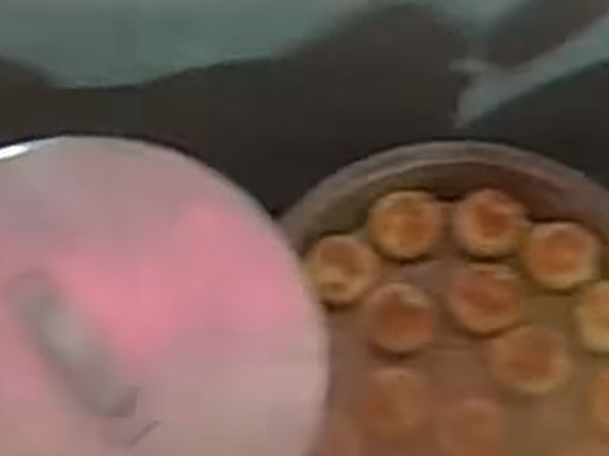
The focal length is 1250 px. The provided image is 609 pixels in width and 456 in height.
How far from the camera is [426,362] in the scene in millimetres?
728

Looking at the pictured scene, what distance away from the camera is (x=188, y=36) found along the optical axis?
1030mm

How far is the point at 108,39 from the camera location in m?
1.004

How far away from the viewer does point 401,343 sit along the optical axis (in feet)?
2.405

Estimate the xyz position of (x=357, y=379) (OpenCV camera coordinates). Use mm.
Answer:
(31, 88, 725)

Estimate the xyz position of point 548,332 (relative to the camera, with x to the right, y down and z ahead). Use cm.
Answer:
(14.2, 6.1, 73.4)

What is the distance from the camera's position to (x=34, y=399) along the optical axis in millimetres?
640

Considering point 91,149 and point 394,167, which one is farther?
point 394,167

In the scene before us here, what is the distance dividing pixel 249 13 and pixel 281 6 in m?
0.029

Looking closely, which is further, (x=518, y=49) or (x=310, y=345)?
(x=518, y=49)

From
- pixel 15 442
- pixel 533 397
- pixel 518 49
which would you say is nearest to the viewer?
pixel 15 442

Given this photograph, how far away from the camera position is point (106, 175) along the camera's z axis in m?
0.660

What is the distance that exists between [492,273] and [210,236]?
0.179m

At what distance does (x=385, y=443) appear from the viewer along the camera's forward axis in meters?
0.708

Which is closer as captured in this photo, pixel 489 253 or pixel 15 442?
pixel 15 442

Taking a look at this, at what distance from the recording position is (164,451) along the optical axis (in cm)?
65.7

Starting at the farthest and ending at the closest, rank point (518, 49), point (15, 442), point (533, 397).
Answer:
point (518, 49) > point (533, 397) > point (15, 442)

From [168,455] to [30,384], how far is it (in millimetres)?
82

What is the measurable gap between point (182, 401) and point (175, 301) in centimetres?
5.4

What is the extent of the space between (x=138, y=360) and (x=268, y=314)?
2.98 inches

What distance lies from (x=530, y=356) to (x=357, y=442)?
11.2cm

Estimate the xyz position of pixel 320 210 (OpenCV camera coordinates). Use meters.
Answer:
(0.009, -0.010, 0.751)

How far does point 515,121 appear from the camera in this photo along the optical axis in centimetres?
107.9
